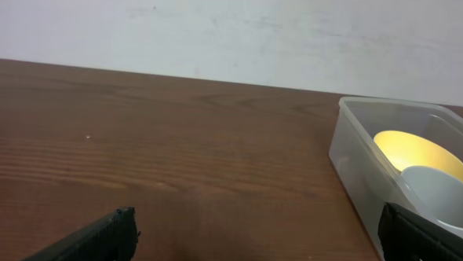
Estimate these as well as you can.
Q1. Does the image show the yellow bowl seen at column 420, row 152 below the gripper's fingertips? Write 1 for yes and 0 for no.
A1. 0

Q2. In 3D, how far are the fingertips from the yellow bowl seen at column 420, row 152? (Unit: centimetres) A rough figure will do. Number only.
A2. 35

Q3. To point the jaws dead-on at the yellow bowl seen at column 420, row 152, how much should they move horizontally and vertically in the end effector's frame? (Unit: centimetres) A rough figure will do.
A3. 24 right, 12 down

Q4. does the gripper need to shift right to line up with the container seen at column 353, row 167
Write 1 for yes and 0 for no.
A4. 1

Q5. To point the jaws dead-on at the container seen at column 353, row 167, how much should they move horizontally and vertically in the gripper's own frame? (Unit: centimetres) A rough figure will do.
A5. 13 right, 12 down

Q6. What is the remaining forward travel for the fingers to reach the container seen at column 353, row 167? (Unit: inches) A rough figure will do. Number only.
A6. 8

